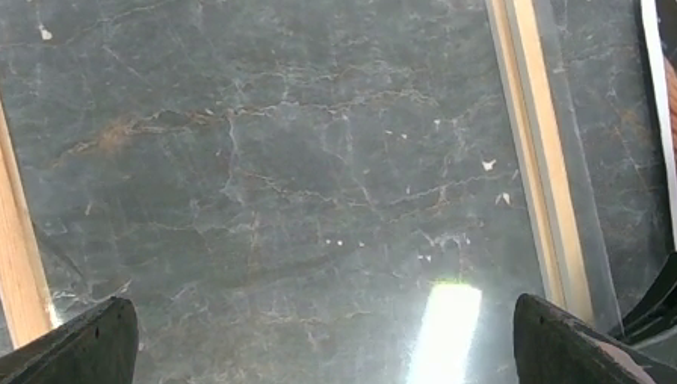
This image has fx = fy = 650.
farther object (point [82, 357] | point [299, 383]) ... Point [299, 383].
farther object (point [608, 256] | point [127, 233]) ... Point [608, 256].
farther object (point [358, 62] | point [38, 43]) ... Point [358, 62].
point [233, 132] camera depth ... 0.349 m.
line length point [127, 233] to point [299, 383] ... 0.123 m.
